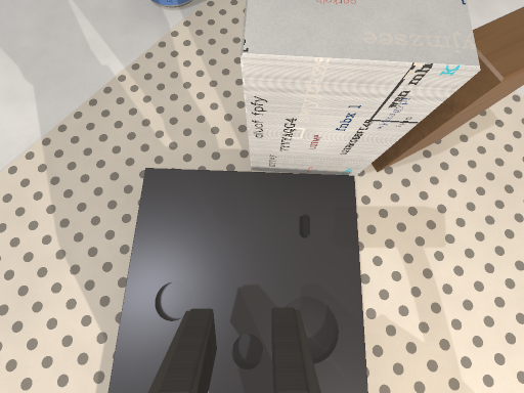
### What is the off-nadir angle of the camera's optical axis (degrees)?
14

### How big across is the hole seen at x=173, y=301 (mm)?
22

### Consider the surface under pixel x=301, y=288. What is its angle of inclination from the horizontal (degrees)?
0

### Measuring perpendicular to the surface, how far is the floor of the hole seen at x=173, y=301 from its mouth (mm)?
4

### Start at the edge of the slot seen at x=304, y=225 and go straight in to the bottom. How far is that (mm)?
10

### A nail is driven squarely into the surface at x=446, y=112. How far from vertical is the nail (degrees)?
90

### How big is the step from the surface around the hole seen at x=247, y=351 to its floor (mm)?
7

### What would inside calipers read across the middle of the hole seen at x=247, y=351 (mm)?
18

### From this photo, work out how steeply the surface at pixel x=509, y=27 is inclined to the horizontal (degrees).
0

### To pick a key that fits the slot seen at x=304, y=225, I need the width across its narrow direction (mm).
7

